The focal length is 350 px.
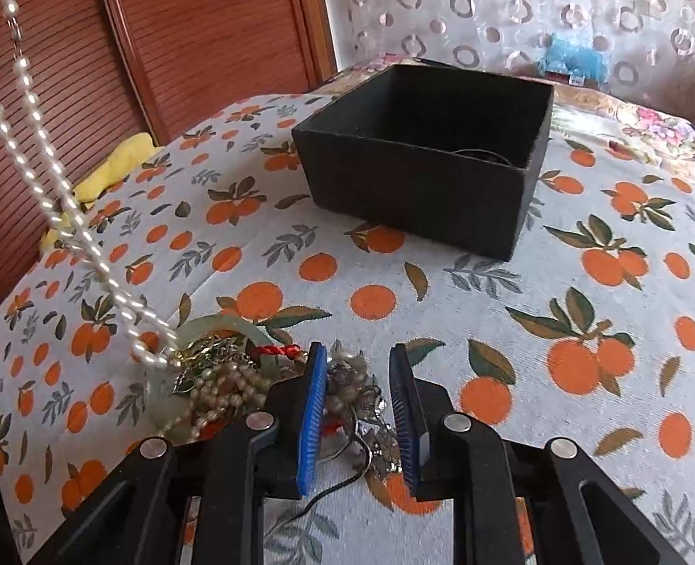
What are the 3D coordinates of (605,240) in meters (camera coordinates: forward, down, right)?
(0.160, -0.023, 0.148)

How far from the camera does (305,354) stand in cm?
15.1

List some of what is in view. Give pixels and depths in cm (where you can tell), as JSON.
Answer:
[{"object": "wooden wardrobe", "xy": [75, 55]}, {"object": "black open box", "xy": [428, 158], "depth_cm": 14.5}, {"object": "strand", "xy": [35, 116]}, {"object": "pale green bangle", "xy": [214, 326]}, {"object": "red cord", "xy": [280, 351]}]

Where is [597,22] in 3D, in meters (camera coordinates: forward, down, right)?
(1.058, -1.317, 1.275)

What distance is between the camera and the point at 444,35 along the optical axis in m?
1.59

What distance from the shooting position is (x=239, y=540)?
0.150ft

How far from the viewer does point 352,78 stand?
1.15 metres

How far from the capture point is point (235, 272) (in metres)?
0.20

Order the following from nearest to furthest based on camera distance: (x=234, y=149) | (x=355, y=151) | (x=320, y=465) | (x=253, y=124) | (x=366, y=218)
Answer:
1. (x=320, y=465)
2. (x=355, y=151)
3. (x=366, y=218)
4. (x=234, y=149)
5. (x=253, y=124)

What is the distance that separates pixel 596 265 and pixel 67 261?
413mm

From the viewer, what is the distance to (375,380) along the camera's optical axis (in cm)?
13.9

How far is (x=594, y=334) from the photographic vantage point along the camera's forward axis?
12.9 cm

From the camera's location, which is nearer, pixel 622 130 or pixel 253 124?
pixel 253 124

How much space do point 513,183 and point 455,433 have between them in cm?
10.4

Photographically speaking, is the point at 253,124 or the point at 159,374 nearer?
the point at 159,374

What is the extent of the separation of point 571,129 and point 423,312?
0.98 m

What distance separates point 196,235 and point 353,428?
17.7 cm

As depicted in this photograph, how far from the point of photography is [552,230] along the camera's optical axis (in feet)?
0.57
